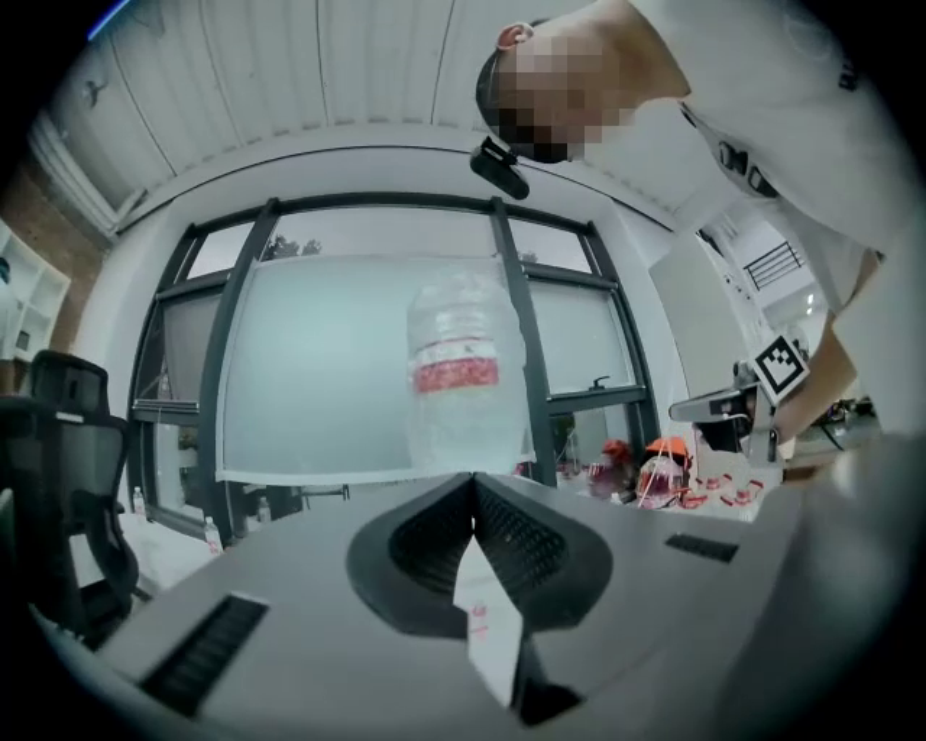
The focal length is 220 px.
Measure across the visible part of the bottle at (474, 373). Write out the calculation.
True span ≈ 24.5 cm
Opposite edges: (408, 373), (523, 373)
Span in pixels = 523 − 408 = 115 px
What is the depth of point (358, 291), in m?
1.071
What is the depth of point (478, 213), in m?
1.445
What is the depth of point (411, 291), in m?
1.134
